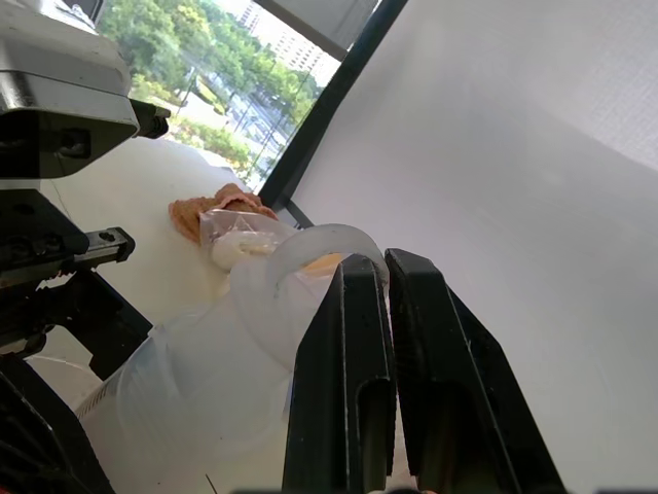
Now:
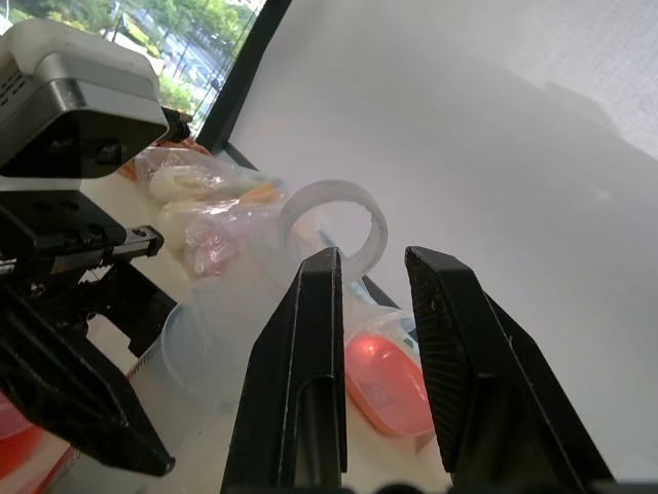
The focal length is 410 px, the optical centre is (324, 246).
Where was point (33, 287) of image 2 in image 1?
moved
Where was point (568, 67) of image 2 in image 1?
out of view
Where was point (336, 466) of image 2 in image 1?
on the gripper
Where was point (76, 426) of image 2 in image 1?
on the gripper
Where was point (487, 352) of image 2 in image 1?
on the gripper
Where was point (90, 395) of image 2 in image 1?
on the gripper
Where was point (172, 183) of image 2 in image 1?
[237, 251]
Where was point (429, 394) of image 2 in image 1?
on the gripper
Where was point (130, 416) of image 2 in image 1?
on the gripper
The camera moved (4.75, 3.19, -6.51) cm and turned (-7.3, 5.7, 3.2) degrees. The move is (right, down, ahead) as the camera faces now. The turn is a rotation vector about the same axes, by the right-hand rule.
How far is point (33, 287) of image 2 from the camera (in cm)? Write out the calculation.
Match in image 1: it moved, so can't triangulate
Depth: about 13.8 cm
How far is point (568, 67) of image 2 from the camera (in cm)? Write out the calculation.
Match in image 1: out of view, so can't triangulate
Depth: about 58.2 cm
